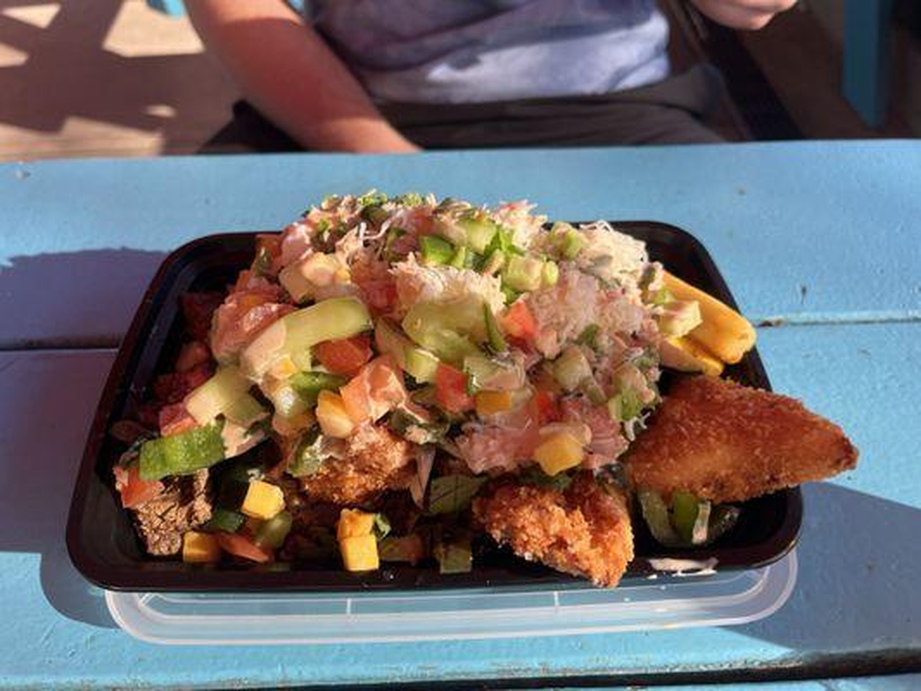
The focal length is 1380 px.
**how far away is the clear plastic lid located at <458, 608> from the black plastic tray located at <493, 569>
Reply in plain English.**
roughly 3.2 cm

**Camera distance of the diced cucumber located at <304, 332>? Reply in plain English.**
The camera is 41.2 cm from the diced cucumber located at <304, 332>.

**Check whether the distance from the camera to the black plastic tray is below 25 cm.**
no

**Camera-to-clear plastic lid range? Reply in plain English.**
42.2 cm, roughly.

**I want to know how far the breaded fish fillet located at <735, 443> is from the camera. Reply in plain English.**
Depth: 41.3 cm.

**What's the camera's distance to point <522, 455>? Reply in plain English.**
It's roughly 40.9 cm from the lens.

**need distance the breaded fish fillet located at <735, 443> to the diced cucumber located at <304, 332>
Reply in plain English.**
About 13.3 cm apart.

